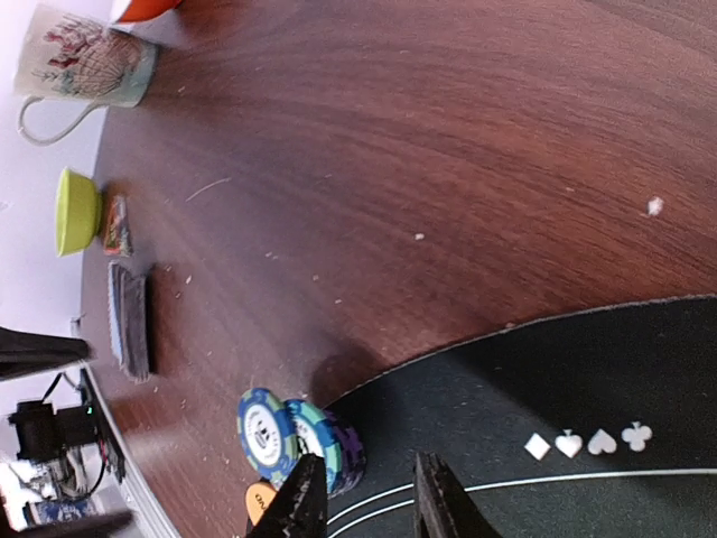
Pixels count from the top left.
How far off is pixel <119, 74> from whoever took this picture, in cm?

27.8 centimeters

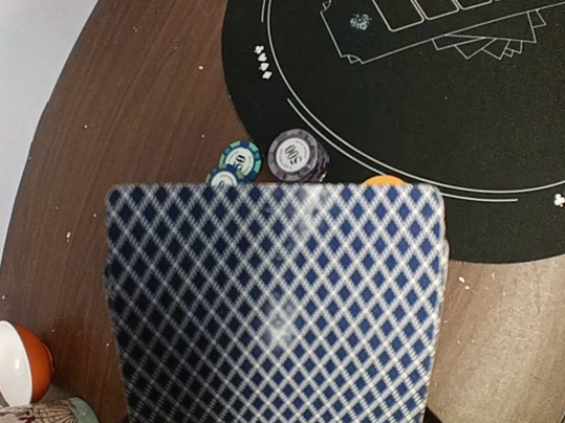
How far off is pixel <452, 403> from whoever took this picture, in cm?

21.3 centimeters

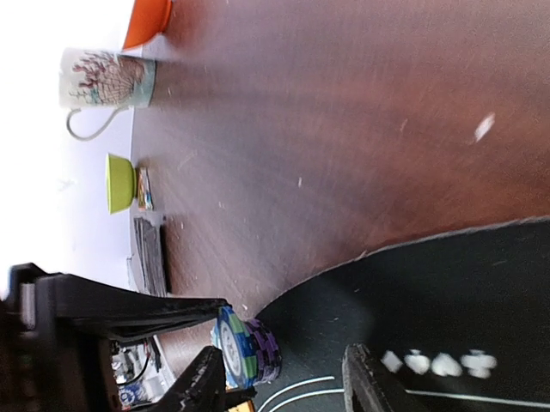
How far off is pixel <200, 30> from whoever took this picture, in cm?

22.0 centimeters

